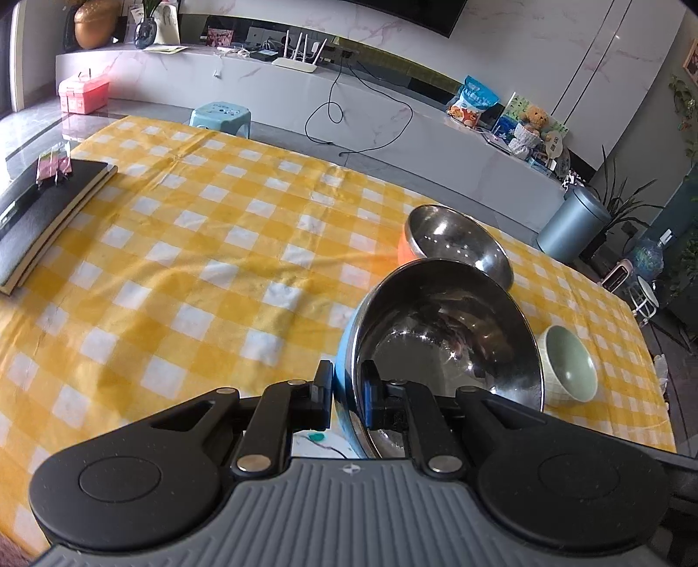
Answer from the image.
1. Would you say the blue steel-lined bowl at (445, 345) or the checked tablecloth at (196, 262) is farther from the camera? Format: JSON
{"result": "checked tablecloth"}
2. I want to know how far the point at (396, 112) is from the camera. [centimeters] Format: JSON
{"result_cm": 131.0}
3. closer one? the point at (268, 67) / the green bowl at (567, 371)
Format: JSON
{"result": "green bowl at (567, 371)"}
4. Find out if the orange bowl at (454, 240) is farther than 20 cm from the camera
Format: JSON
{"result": true}
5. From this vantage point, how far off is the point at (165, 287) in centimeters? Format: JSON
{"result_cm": 26.2}
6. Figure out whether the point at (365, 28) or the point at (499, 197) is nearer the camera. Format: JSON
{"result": "point at (365, 28)"}
